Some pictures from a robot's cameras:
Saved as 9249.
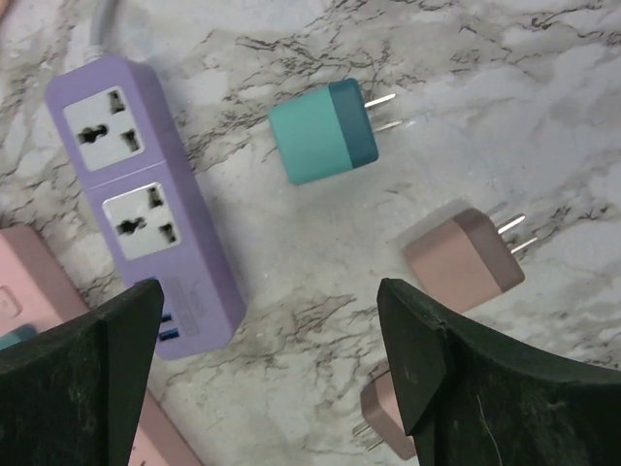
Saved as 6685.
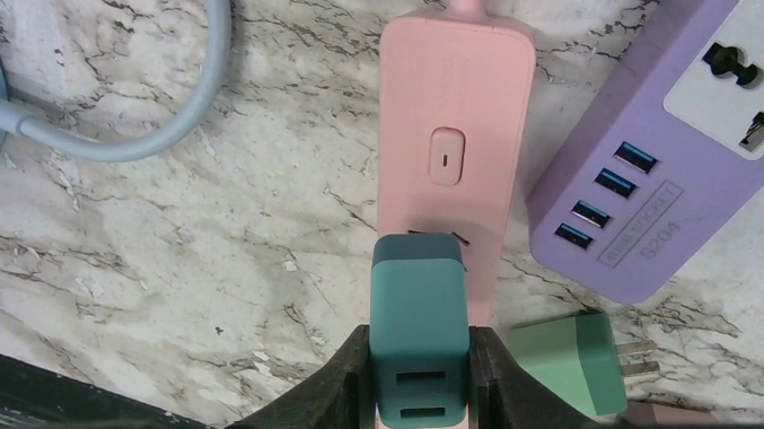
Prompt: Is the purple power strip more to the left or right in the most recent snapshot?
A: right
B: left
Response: A: right

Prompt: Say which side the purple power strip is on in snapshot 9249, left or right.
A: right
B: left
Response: B: left

